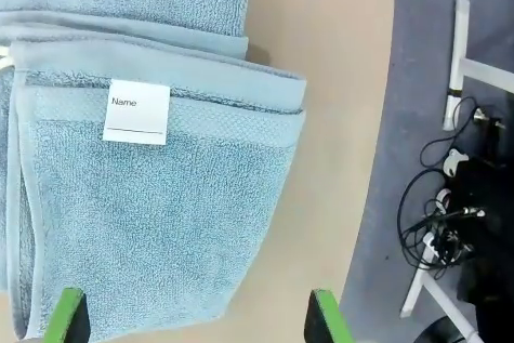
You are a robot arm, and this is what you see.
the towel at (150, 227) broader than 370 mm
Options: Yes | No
No

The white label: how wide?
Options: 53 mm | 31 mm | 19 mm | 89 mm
31 mm

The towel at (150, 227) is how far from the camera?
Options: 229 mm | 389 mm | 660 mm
229 mm

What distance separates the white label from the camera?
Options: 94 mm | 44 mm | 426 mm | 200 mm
200 mm

